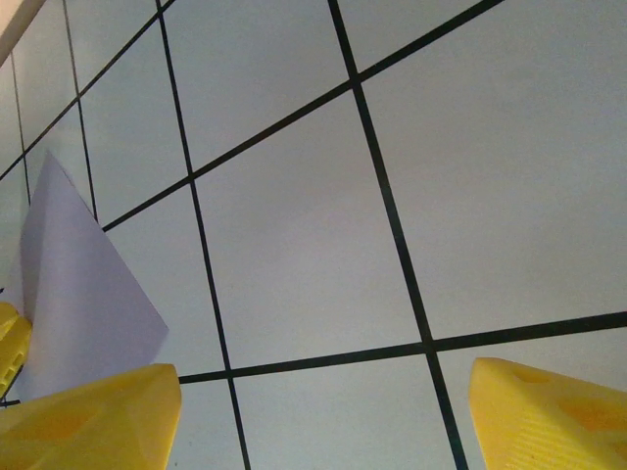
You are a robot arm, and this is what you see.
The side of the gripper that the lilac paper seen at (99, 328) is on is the left.
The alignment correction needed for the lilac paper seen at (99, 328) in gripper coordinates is 143 mm to the left and 93 mm down.
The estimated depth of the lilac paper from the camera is 253 mm.
